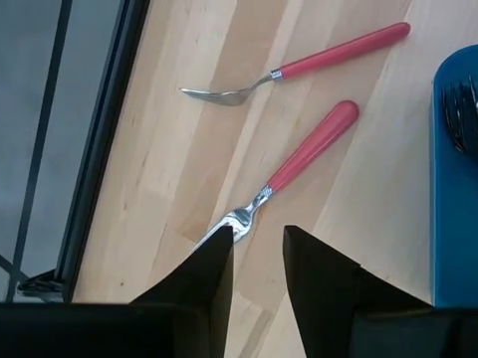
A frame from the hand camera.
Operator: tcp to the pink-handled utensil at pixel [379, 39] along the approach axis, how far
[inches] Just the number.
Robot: 6.6
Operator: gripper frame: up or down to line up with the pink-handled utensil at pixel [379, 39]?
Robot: up
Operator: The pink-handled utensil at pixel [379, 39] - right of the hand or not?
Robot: yes
